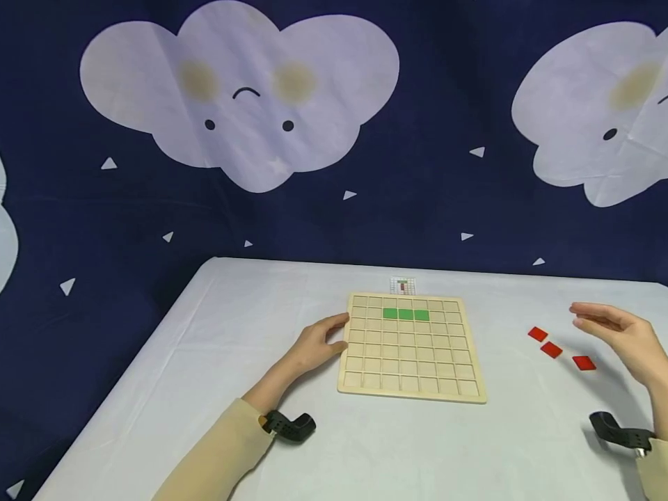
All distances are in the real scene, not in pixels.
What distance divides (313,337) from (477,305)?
32.5cm

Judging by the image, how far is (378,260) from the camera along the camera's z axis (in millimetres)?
723

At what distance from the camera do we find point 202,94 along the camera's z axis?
0.508 metres

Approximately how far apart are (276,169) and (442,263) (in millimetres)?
412

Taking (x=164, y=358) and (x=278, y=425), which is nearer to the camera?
(x=278, y=425)

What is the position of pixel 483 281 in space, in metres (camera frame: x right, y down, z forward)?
(0.312, 0.073, 0.673)

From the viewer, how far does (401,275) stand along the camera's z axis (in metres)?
0.701

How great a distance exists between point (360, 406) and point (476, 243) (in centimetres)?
41.3

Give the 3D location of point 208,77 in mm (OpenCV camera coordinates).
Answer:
(-184, -283, 489)

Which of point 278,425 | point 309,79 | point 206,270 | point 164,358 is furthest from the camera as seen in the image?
point 206,270

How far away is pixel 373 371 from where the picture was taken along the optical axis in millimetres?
517

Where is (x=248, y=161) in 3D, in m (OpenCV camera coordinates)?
(-0.150, -0.172, 0.580)

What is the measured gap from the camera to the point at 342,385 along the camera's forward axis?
49.9 centimetres

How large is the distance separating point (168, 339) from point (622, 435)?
2.205 ft

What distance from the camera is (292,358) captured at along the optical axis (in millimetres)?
485

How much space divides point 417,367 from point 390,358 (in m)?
0.046

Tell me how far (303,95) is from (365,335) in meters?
0.442

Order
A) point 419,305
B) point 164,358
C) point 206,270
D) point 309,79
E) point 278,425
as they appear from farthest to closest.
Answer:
point 206,270 > point 419,305 > point 164,358 > point 309,79 > point 278,425

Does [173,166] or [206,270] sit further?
[206,270]

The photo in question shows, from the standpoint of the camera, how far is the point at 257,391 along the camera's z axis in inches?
17.60

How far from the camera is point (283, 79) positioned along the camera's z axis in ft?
1.556

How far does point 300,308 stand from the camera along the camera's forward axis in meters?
0.631

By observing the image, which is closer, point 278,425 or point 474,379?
point 278,425
